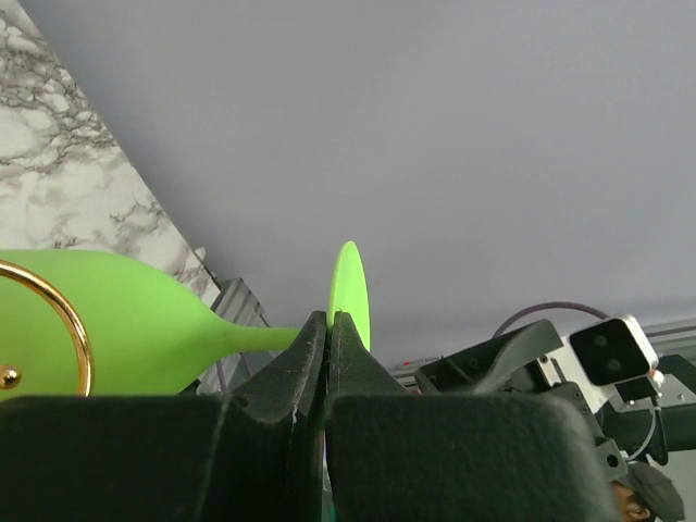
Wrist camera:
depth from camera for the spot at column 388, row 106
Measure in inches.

Approx. 21.2 inches.

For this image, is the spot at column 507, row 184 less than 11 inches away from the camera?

No.

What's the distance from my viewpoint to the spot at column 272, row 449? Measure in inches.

Approx. 2.0 inches.

